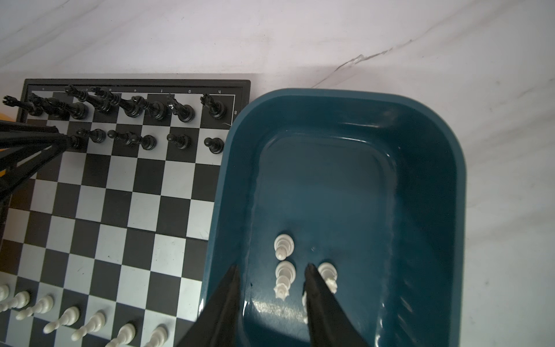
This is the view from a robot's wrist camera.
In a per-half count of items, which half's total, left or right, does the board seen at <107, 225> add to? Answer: left
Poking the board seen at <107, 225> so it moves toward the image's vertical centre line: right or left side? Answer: left
